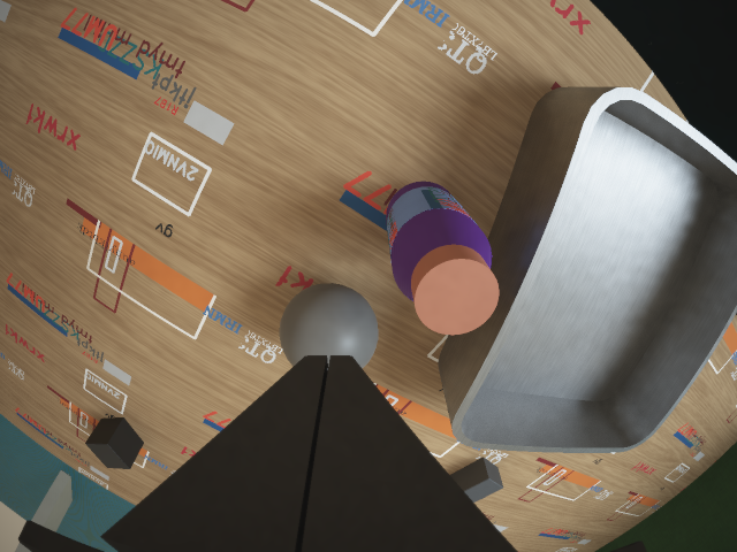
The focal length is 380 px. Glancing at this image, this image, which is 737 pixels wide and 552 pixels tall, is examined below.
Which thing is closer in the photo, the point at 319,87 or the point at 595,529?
the point at 319,87

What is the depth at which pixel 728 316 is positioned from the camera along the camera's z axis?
17.8cm

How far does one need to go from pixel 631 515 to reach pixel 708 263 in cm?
47.1

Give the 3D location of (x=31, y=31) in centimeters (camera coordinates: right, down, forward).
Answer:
(-23.7, -17.2, 14.8)

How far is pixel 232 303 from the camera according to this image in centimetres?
23.9

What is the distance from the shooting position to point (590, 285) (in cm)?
22.9

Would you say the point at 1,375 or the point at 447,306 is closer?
the point at 447,306

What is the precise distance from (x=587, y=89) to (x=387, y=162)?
11.3 cm

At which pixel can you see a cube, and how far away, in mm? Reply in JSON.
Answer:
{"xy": [115, 443], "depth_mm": 274}

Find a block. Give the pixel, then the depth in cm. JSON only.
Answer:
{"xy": [478, 478], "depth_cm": 29.3}

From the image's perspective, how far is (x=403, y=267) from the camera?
14.5cm

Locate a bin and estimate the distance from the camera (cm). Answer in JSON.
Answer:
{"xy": [598, 280], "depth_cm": 22.7}

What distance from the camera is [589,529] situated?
41.4 centimetres

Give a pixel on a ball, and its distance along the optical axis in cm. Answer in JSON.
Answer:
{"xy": [328, 324], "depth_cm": 18.7}

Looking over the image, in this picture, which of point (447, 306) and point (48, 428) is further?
point (48, 428)

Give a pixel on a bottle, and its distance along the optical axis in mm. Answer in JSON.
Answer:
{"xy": [440, 259], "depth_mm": 124}

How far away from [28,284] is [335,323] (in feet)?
0.935

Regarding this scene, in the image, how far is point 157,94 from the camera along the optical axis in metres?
0.179

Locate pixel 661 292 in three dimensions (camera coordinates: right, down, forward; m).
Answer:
(0.227, 0.013, 0.231)

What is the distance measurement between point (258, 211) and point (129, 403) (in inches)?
9.21

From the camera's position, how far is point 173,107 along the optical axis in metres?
0.184

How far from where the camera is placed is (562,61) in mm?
171
